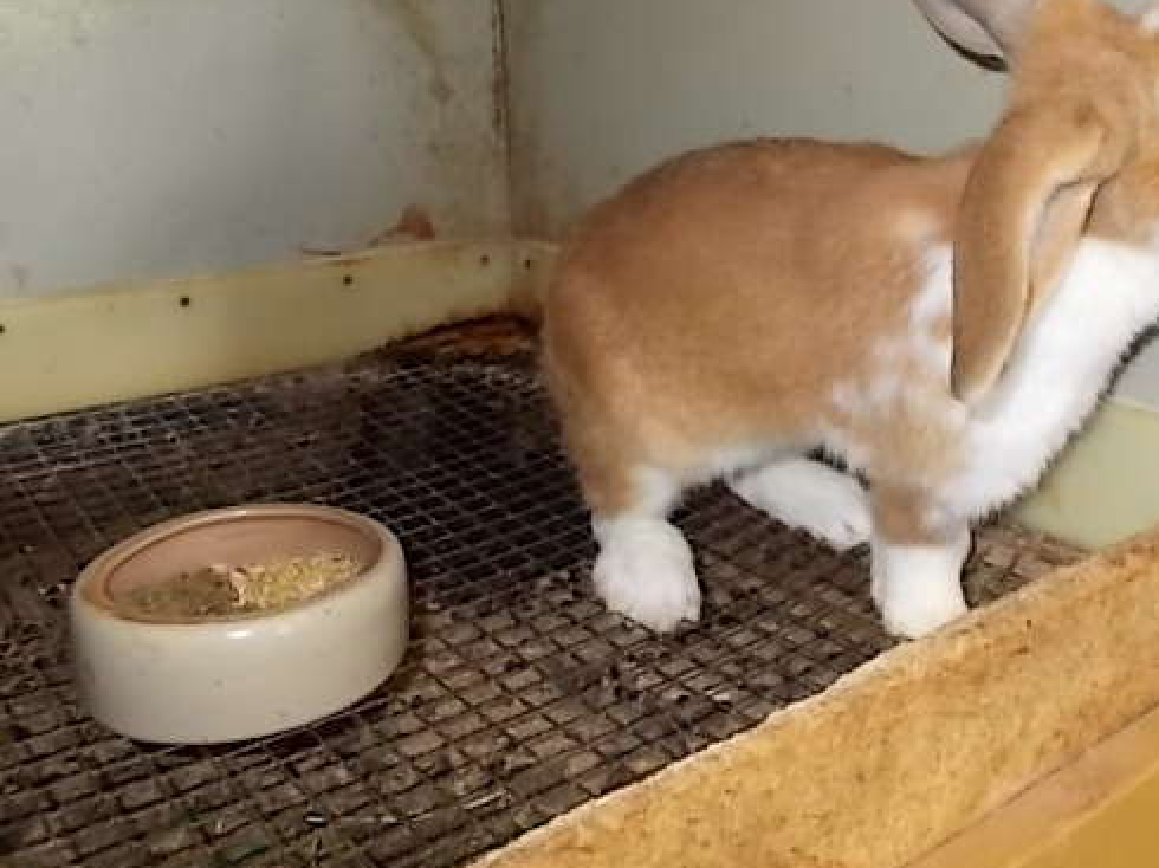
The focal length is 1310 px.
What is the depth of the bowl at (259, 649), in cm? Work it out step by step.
Edge pixels: (69, 623), (409, 623)
Physical size ≈ 13.2 cm
Apparent size = 409 - 69 = 340 px
Distance from the camera = focal length * physical size / apparent size = 1310 * 13.2 / 340 = 50.9 cm
